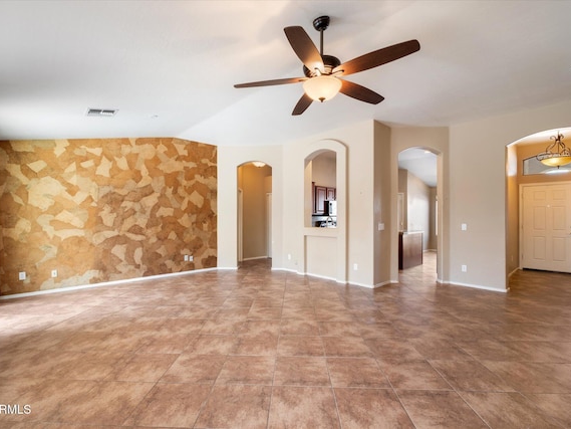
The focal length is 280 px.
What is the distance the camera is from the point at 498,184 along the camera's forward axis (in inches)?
193

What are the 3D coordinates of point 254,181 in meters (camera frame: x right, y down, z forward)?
(-0.98, -1.03, 8.57)

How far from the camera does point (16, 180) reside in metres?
4.79

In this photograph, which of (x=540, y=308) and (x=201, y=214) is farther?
(x=201, y=214)

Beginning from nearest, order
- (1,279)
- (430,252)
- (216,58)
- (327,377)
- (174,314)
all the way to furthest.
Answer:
(327,377)
(216,58)
(174,314)
(1,279)
(430,252)

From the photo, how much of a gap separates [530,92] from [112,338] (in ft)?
20.2

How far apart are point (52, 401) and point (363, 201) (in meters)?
4.76

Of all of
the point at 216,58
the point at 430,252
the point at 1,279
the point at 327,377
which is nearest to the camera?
the point at 327,377

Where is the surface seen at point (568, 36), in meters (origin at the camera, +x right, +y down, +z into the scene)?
(2.65, -1.66, 2.64)

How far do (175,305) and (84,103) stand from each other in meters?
3.07

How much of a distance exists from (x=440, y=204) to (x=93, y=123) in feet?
21.0

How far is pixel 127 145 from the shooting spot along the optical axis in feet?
18.5

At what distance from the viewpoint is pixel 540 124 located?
4.48 m

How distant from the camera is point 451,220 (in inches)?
213

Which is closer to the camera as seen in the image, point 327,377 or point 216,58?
point 327,377

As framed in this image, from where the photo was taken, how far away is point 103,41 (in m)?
2.40

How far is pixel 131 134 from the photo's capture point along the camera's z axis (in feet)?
17.7

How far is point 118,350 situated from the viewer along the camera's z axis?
2750 mm

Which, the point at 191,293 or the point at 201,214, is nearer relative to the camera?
the point at 191,293

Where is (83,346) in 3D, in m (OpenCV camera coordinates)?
(-2.11, 1.37, 2.84)

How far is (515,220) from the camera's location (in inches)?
270

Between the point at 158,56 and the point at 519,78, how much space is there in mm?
4224

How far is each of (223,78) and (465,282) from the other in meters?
5.39
